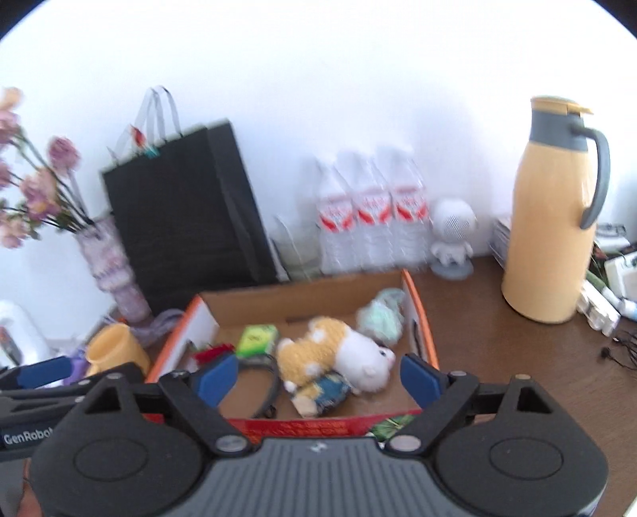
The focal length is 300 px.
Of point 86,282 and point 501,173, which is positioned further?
point 86,282

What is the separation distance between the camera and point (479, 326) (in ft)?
1.256

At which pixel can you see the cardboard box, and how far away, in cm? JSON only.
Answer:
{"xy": [417, 314], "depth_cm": 33.8}

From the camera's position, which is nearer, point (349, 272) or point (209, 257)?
point (209, 257)

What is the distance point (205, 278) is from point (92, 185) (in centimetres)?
39.4

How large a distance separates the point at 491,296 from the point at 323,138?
382mm

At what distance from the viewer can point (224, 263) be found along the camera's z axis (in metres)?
0.467

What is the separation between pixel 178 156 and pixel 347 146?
0.894 ft

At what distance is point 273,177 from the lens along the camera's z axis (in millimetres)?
496

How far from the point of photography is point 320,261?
531 millimetres

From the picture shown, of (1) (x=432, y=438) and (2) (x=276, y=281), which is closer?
(1) (x=432, y=438)

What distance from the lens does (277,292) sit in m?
0.444

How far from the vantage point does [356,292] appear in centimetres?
43.5

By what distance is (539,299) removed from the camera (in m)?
0.340

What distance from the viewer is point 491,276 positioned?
0.471 meters

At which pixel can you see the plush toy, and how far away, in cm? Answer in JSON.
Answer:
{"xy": [334, 353], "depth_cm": 34.2}

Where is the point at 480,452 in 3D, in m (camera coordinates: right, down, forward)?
(0.034, 0.035, 0.048)

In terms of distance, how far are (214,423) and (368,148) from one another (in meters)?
0.481

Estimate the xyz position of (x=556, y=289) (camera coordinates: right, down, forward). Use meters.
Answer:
(0.331, 0.003, 0.317)
